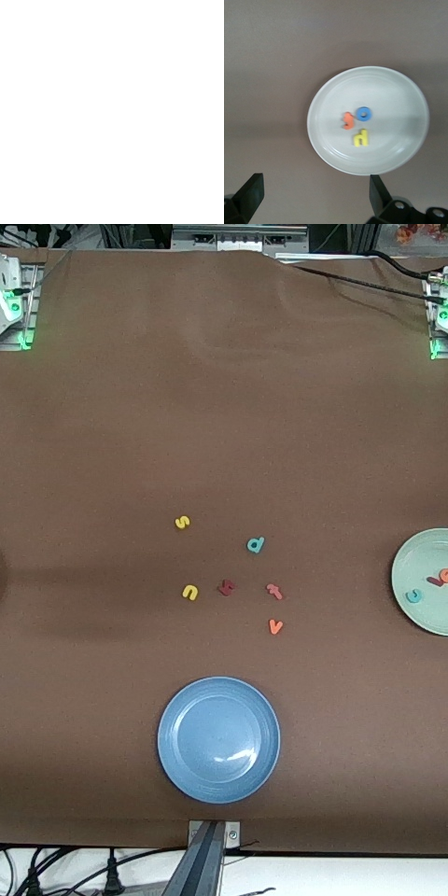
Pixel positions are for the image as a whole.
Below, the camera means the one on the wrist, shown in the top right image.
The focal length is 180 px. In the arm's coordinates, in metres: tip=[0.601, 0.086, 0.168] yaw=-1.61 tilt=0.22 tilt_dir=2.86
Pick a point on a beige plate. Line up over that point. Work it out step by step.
Beige plate: at (403, 93)
Going straight down, the gripper lands at: (327, 117)
Gap right in the picture ≈ 0.123 m
Gap up in the picture ≈ 0.044 m
Picture right, in the arm's axes = (cos(yaw), sin(yaw)) = (cos(-1.61), sin(-1.61)) = (-0.039, -0.999)
Picture up, in the arm's axes = (-sin(yaw), cos(yaw)) = (0.999, -0.039)
Move = gap right × picture right + gap up × picture up = 0.123 × (-0.039, -0.999) + 0.044 × (0.999, -0.039) = (0.039, -0.125) m
Goal = tip + move = (0.601, 0.086) + (0.039, -0.125) = (0.640, -0.039) m
Length of the move = √(0.039² + (-0.125)²) = 0.131 m
Lined up already (within 0.02 m)? 0.131 ≥ 0.02, so no
